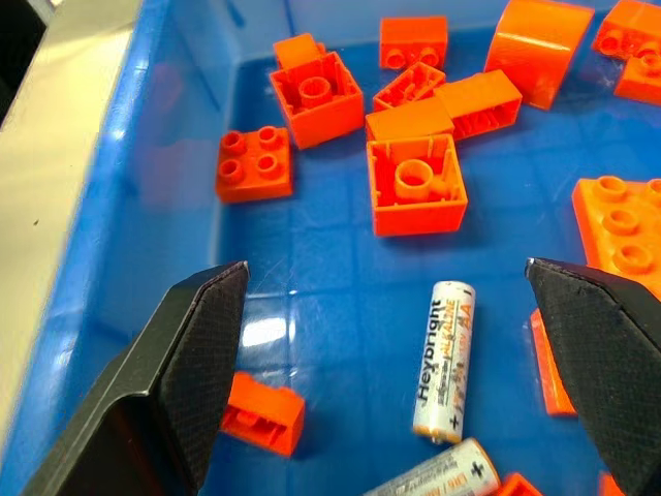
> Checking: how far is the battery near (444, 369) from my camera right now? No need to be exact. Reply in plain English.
That's 5 inches.
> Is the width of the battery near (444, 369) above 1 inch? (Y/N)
N
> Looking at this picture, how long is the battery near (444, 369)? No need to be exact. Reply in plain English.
Estimated 2 inches.
